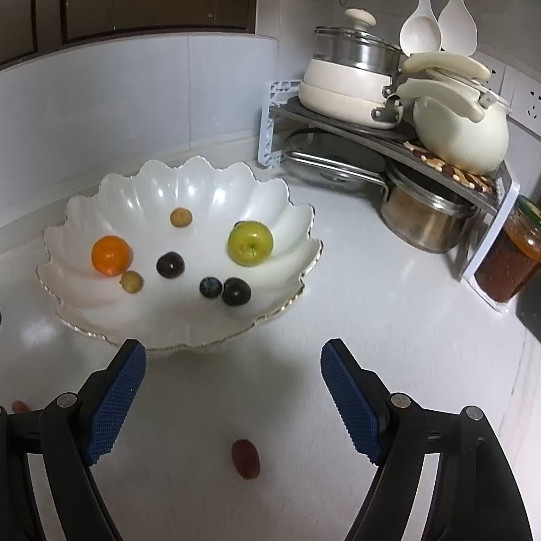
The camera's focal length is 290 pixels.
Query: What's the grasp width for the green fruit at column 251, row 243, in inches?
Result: Roughly 2 in.
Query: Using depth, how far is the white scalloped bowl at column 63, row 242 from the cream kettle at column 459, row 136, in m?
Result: Roughly 0.48 m.
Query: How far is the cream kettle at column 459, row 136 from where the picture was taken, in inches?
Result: Roughly 10 in.
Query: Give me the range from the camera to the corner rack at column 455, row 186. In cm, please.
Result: Roughly 26 cm.
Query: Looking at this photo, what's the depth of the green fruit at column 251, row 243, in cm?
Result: Roughly 29 cm.
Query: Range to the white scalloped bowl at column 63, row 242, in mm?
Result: Roughly 265 mm.
